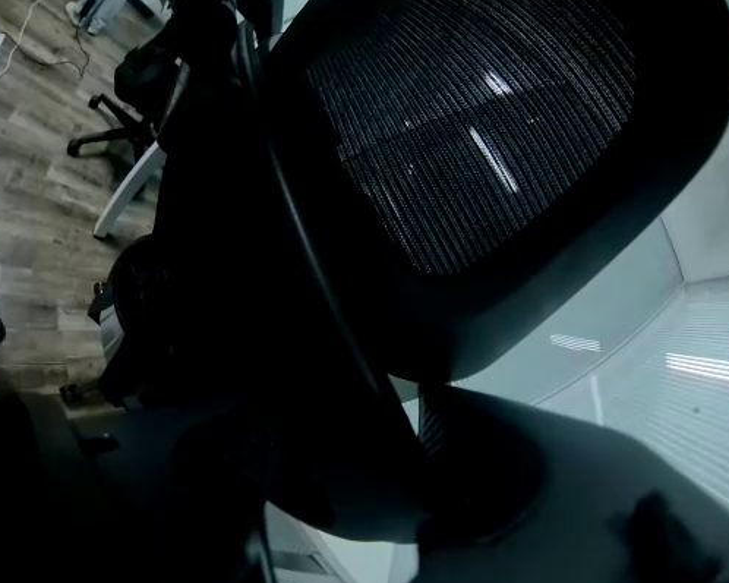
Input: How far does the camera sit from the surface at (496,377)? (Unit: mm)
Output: 758
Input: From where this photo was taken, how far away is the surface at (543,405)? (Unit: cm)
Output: 64.2
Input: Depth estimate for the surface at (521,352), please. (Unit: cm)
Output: 74.6
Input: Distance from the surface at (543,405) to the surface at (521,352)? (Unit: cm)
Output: 21.4
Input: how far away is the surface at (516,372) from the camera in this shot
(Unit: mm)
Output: 745
